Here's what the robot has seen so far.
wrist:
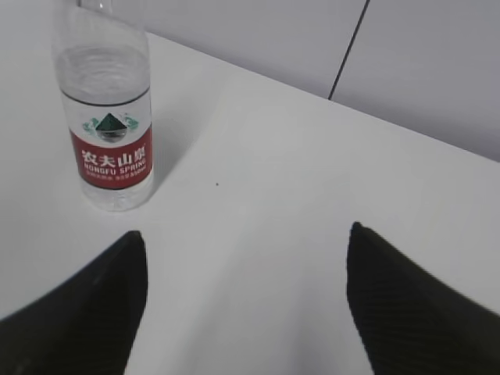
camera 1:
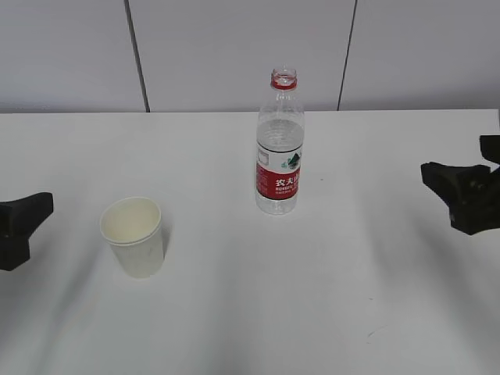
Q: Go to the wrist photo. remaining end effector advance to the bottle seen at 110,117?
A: 15.7 centimetres
